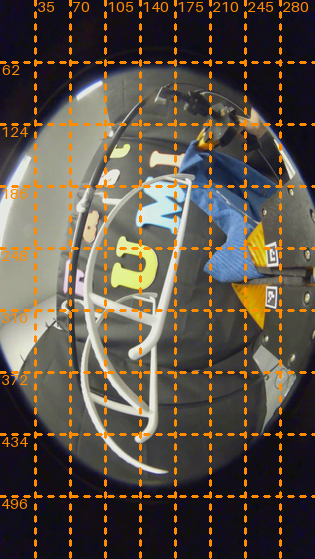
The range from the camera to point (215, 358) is 34.5 inches.
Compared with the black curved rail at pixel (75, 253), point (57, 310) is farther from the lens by 29.1 inches.
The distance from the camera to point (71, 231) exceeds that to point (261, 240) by 30.1 inches.
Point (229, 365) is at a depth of 33.2 inches.
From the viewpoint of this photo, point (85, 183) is 28.3 inches away.
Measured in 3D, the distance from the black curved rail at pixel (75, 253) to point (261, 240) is 10.3 inches.
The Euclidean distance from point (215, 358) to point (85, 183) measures 69.1 inches.
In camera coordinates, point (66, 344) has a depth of 32.6 inches.
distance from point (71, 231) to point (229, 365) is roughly 70.7 inches
